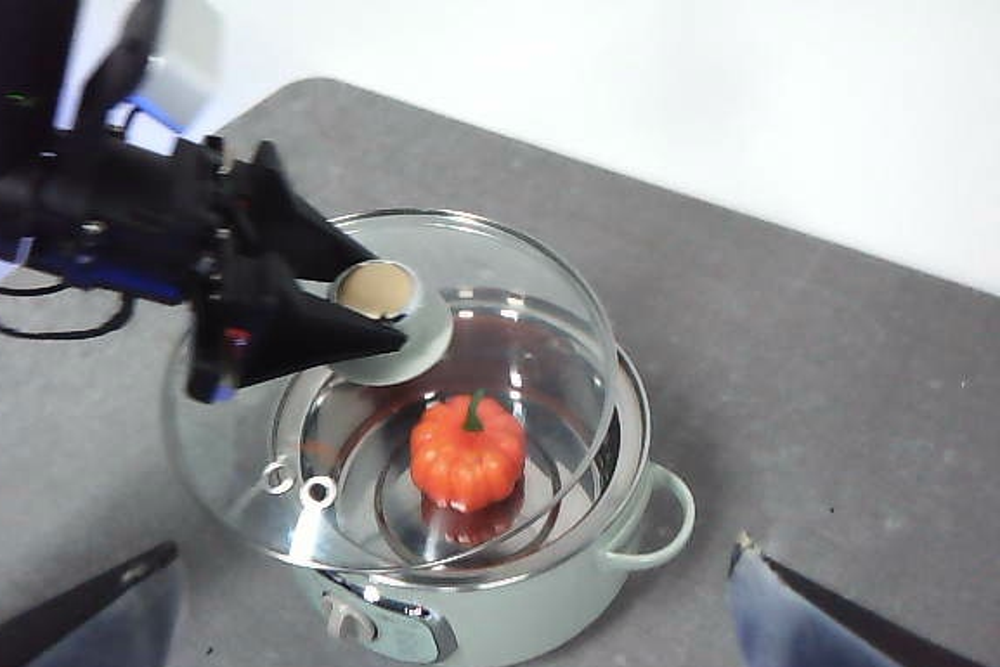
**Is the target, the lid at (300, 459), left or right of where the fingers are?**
I'm going with left.

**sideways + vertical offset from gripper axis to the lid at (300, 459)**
It's 3.9 in to the left and 5.3 in down in the gripper's frame.

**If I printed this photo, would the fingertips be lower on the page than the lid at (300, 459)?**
Yes.

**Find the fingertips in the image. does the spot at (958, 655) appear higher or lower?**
In the image, the spot at (958, 655) appears lower than the fingertips.

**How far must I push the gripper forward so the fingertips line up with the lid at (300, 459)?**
About 13.3 in.

